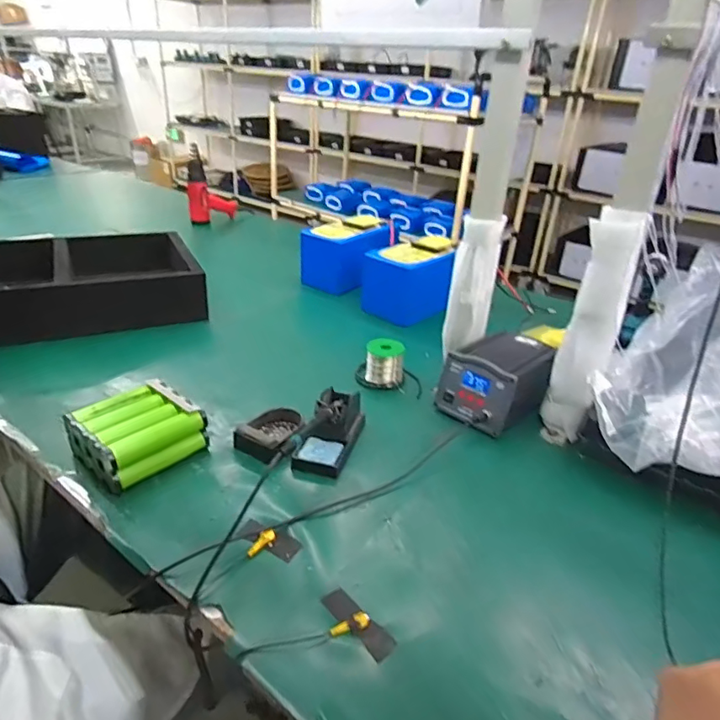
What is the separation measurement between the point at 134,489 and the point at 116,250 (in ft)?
2.46

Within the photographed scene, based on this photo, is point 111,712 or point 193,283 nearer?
point 111,712

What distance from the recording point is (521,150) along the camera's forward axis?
2.13 m

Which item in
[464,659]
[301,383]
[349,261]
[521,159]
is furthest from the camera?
[521,159]

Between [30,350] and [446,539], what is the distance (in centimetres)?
83.9

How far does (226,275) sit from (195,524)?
115.5cm

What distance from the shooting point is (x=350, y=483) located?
0.69 metres

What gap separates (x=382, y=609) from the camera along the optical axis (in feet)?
1.72

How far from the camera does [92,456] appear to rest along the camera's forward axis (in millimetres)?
669

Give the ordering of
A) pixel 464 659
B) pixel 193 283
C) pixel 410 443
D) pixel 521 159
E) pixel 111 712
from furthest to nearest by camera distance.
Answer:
pixel 521 159
pixel 193 283
pixel 410 443
pixel 111 712
pixel 464 659

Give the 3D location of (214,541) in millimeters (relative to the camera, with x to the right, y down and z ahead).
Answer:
(-172, 214, 598)

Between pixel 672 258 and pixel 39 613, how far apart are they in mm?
926

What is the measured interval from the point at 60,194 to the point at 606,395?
8.497 feet

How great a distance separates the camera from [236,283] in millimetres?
1629

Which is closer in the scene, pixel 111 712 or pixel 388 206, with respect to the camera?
pixel 111 712

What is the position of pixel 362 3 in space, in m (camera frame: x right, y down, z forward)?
(0.003, -0.548, 0.780)

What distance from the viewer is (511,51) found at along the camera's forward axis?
680 millimetres

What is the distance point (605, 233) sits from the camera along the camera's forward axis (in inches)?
26.36

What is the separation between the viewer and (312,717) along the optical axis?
430mm

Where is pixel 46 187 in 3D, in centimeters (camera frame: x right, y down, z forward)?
(-143.0, -78.5, 231.4)

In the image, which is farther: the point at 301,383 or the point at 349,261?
the point at 349,261

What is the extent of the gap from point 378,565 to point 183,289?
2.414 feet

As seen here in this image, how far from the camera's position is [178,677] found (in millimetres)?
639
